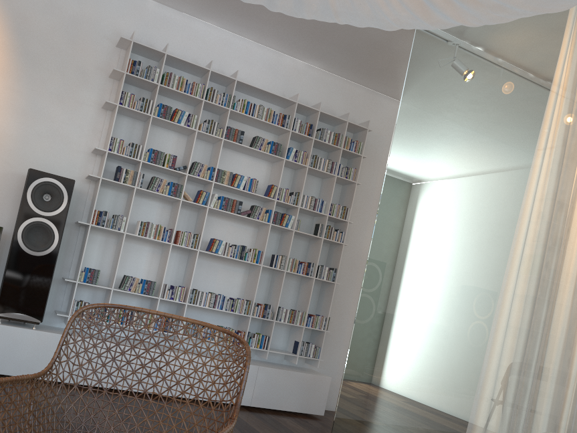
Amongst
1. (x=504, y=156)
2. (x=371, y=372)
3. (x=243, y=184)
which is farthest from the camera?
(x=243, y=184)

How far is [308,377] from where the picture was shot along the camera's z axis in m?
4.51

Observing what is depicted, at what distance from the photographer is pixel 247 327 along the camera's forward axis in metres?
4.46

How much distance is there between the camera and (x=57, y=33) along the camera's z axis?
4181mm

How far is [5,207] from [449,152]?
120 inches

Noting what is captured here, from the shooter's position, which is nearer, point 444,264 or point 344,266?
point 444,264

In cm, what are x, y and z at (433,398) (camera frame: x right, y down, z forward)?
(50, 62, 199)

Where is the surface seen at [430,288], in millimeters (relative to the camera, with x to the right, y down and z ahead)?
(520, 263, 2163)

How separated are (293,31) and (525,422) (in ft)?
11.5

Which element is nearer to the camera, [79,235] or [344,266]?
[79,235]

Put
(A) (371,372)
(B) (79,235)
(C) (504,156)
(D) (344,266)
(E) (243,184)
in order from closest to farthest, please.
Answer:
1. (C) (504,156)
2. (A) (371,372)
3. (B) (79,235)
4. (E) (243,184)
5. (D) (344,266)

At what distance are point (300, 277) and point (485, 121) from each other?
9.68 feet

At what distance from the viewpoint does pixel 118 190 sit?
4307 mm

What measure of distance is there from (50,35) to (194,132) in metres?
1.16

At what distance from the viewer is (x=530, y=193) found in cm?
186

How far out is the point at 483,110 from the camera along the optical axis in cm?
217

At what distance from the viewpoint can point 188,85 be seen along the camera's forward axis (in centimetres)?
435

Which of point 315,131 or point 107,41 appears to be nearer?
point 107,41

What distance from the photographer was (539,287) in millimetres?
1732

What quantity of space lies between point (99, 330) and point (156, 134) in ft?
8.48

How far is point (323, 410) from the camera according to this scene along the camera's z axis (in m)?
4.56

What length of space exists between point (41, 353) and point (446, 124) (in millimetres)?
2865

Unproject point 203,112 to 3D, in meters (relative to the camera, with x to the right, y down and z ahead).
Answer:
(-0.65, -0.79, 4.61)
